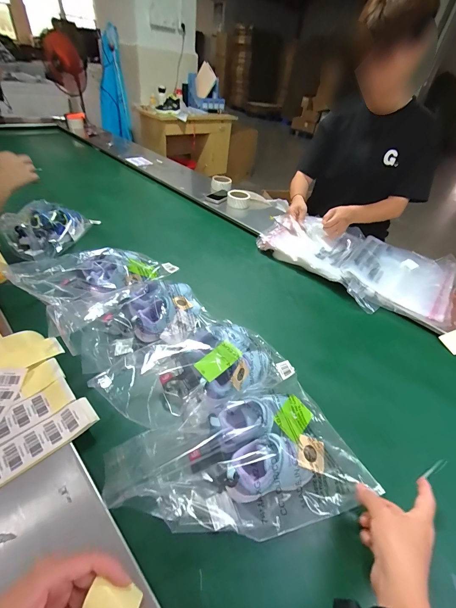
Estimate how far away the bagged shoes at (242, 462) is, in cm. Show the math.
Opposite edges: (107, 507), (340, 436)
Physical span ≈ 35.1 cm
Span in pixels = √((340 − 107)² + (507 − 436)²) = 244 px
Focal length ≈ 280 px
Distance = focal length × physical span ÷ span in pixels = 280 × 35.1 ÷ 244 = 40.3 cm
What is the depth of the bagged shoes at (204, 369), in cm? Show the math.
Opposite edges: (109, 402), (272, 348)
Physical span ≈ 30.5 cm
Span in pixels = √((272 − 109)² + (402 − 348)²) = 172 px
Distance = focal length × physical span ÷ span in pixels = 280 × 30.5 ÷ 172 = 49.7 cm
